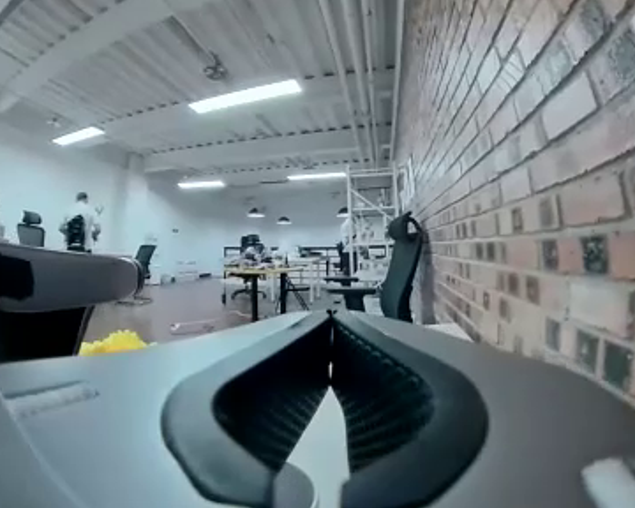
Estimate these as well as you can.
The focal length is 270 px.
What is the depth value of the surface at (240, 62) in centimetres? Use a full sentence. Answer: Measured from the camera, the surface at (240, 62) is 224 cm away.
What's the extra depth of the surface at (418, 170) beyond the surface at (560, 316) in centimetres? Use a full sentence. Answer: Seen from the camera, the surface at (418, 170) lies further off than the surface at (560, 316) by about 110 cm.
Looking at this photo, would you say the surface at (124, 233) is nearer to the camera than the surface at (440, 145)? Answer: No.
How far is the surface at (512, 177) from me, looking through this camera in centimetres? Use a full sentence. Answer: The camera sees the surface at (512, 177) at a depth of 38 cm.
Estimate the distance between the camera and the surface at (133, 43). I need it in centimetres. Use a full sentence. Answer: Seen from the camera, the surface at (133, 43) lies at a depth of 176 cm.
Roughly how far is the surface at (124, 233) from the surface at (240, 62) in the actual scene in centimetres? Use a full sentence. Answer: The vector from the surface at (124, 233) to the surface at (240, 62) has a length of 403 cm.
